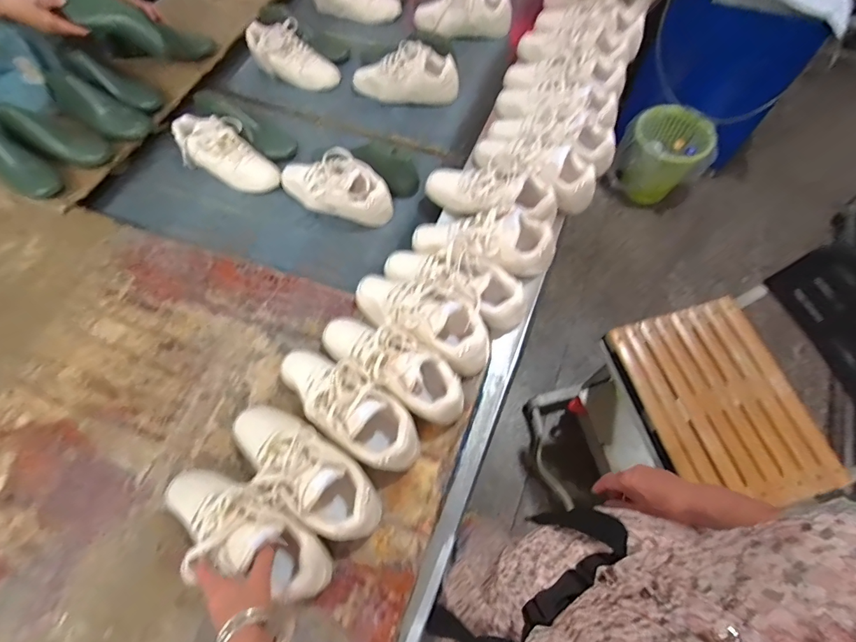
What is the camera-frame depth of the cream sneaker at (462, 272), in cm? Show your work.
Edge pixels: (391, 253), (523, 319)
Real size across the line of sight ≈ 25.9 cm
Apparent size = √((523 - 391)² + (319 - 253)²) = 148 px
Focal length ≈ 420 px
Depth = focal length × real size / apparent size = 420 × 25.9 / 148 = 73.5 cm
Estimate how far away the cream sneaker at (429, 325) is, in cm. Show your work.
Edge pixels: (362, 278), (489, 353)
Real size across the line of sight ≈ 24.5 cm
Apparent size = √((489 - 362)² + (353 - 278)²) = 147 px
Depth = focal length × real size / apparent size = 420 × 24.5 / 147 = 70.0 cm
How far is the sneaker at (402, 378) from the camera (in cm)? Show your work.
Edge pixels: (329, 321), (462, 412)
Real size across the line of sight ≈ 25.5 cm
Apparent size = √((462 - 329)² + (412 - 321)²) = 161 px
Depth = focal length × real size / apparent size = 420 × 25.5 / 161 = 66.5 cm
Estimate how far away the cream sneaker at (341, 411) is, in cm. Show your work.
Edge pixels: (285, 356), (416, 459)
Real size across the line of sight ≈ 25.5 cm
Apparent size = √((416 - 285)² + (459 - 356)²) = 167 px
Depth = focal length × real size / apparent size = 420 × 25.5 / 167 = 64.1 cm
